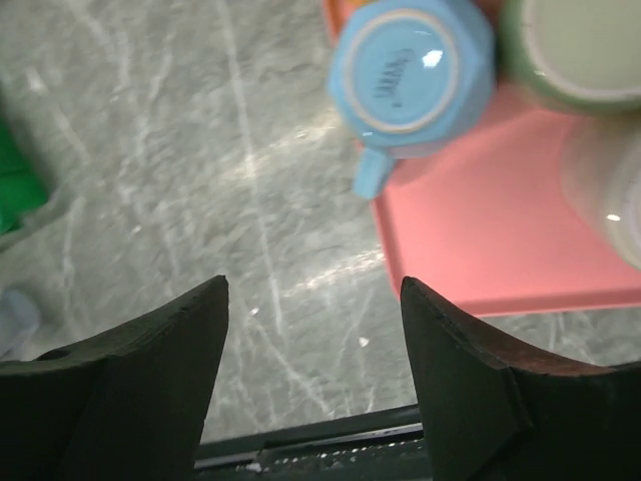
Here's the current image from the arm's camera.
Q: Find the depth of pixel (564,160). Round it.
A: About 0.24m from the camera.
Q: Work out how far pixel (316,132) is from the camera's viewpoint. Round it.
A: Maybe 0.30m.
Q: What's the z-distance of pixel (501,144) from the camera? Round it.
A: The camera is 0.26m from pixel (501,144).
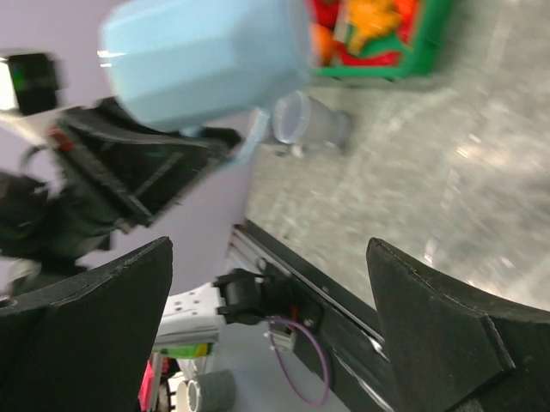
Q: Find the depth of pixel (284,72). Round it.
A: About 0.19m from the camera.
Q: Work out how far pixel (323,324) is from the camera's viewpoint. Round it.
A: Maybe 0.56m.
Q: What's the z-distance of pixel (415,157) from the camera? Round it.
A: The camera is 0.45m from pixel (415,157).
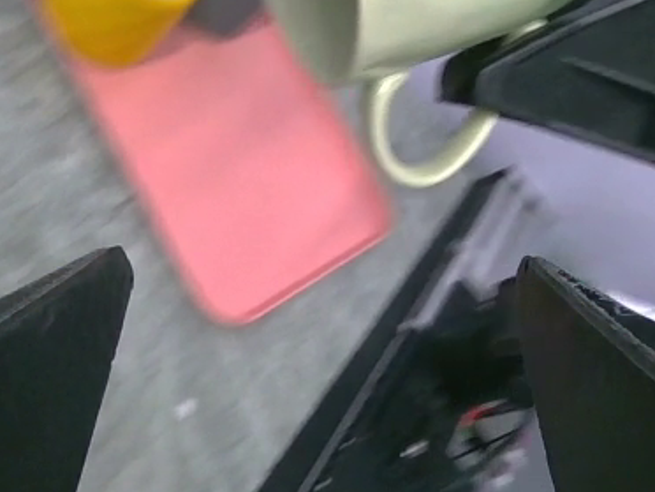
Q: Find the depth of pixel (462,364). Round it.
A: About 0.56m from the camera.
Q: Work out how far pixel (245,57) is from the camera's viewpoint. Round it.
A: Maybe 0.60m.
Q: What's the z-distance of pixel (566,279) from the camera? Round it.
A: The camera is 0.12m from pixel (566,279).
